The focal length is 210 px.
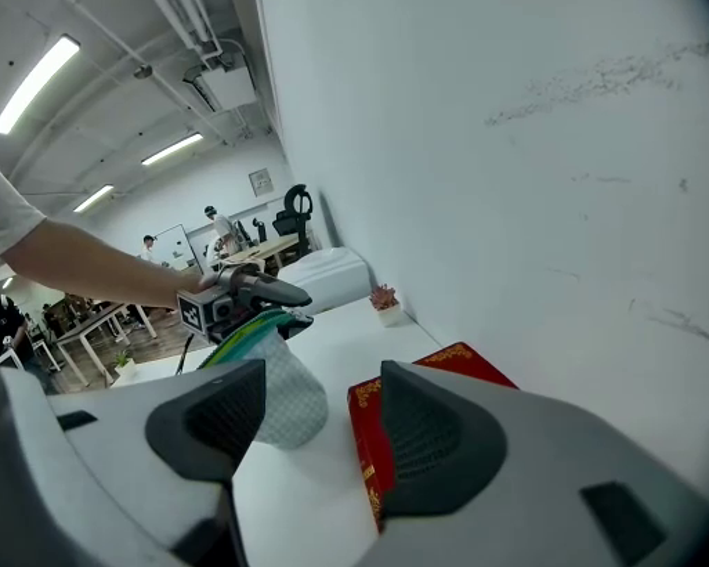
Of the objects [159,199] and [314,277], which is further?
[159,199]

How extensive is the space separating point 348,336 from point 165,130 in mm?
4773

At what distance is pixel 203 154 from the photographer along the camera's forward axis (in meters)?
3.388

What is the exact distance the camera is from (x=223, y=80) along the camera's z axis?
145.4cm

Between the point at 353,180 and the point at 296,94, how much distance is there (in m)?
0.649

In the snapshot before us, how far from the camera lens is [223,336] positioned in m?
0.232

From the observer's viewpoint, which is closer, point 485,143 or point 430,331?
point 485,143

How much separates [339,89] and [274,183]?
4.703 metres

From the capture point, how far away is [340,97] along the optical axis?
1.101 feet

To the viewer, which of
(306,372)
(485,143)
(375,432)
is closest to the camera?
(485,143)

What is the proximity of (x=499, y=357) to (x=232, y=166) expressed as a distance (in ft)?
17.361

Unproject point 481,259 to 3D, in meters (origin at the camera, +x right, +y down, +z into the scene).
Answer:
(0.134, -0.023, 0.208)

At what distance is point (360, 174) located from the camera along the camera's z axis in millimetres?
436

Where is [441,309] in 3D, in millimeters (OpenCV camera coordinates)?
(137, 41, 325)

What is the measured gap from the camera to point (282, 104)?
49.37 inches

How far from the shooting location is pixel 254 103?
259.0 cm

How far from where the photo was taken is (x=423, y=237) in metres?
0.302

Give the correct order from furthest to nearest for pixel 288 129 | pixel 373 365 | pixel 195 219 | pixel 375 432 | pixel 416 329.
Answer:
pixel 195 219 > pixel 288 129 > pixel 416 329 > pixel 373 365 > pixel 375 432

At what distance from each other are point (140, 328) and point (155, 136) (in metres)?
3.914

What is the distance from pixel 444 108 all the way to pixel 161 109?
4292mm

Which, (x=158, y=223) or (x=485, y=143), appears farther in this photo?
(x=158, y=223)

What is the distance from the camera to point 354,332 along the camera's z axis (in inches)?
18.44

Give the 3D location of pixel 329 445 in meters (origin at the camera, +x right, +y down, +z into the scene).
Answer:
(-0.025, 0.214, 0.241)
